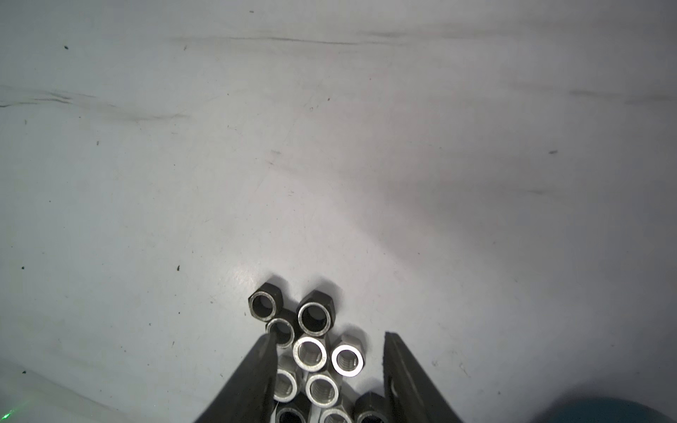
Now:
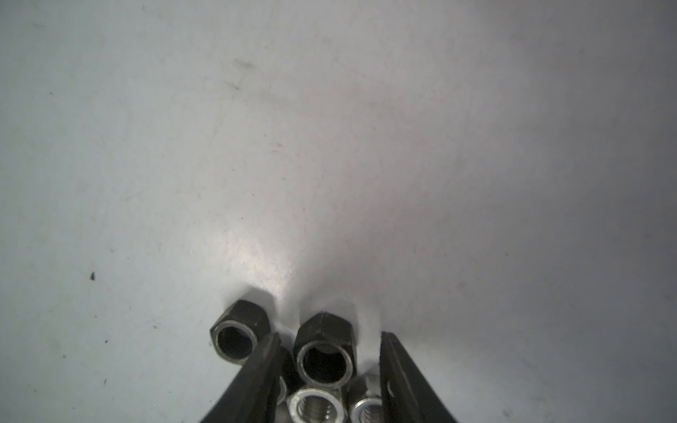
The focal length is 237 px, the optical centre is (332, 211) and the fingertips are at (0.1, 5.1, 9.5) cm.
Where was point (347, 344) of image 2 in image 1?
[327, 305]
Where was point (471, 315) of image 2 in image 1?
[404, 292]
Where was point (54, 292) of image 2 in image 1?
[153, 278]
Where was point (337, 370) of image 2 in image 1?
[322, 322]
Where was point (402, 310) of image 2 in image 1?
[362, 289]
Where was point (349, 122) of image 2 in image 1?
[328, 181]
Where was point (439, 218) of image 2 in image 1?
[379, 232]
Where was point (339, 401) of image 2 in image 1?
[323, 346]
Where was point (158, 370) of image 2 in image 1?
[210, 333]
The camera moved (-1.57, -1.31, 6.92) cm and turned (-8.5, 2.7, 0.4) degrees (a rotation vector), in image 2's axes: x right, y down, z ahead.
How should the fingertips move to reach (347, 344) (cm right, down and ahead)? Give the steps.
In image 1: (327, 305)
Lens distortion: small
Corrected for the turn = (327, 305) rotated by (8.5, -2.7, -0.4) degrees = (317, 267)
Shift in y = 267 - 344 = -77 px
Pixels from centre = 267 - 211 = 56 px
Depth = (focal length * move down - pixels from centre * move ahead) / shift = (237 * (-1.31) - 56 * 6.92) / (-77) = (-310.47 - 387.52) / (-77) = -697.99 / (-77) = 9.1 cm
Right of the camera ≈ 0.6 cm
Down from the camera ≈ 4.7 cm
Offset = (right, down, depth) - fingertips = (0.6, 4.7, 9.1) - (0.1, 5.1, 9.5) = (0.5, -0.4, -0.4) cm
Between the fingers? yes
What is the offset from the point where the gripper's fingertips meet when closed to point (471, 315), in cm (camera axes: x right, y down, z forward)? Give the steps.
In image 1: (404, 292)
Lens distortion: small
Corrected for the turn = (404, 292) rotated by (8.5, -2.7, -0.4) degrees = (390, 253)
Shift in x = 390 - 471 = -81 px
Pixels from centre = 390 - 332 = 58 px
Depth = (focal length * move right - pixels from centre * move ahead) / shift = (237 * (-1.57) - 58 * 6.92) / (-81) = (-372.09 - 401.36) / (-81) = -773.45 / (-81) = 9.5 cm
Right of the camera ≈ 5.6 cm
Down from the camera ≈ 3.9 cm
Offset = (right, down, depth) - fingertips = (5.6, 3.9, 9.5) - (0.1, 5.1, 9.5) = (5.5, -1.2, 0.0) cm
Between the fingers? no
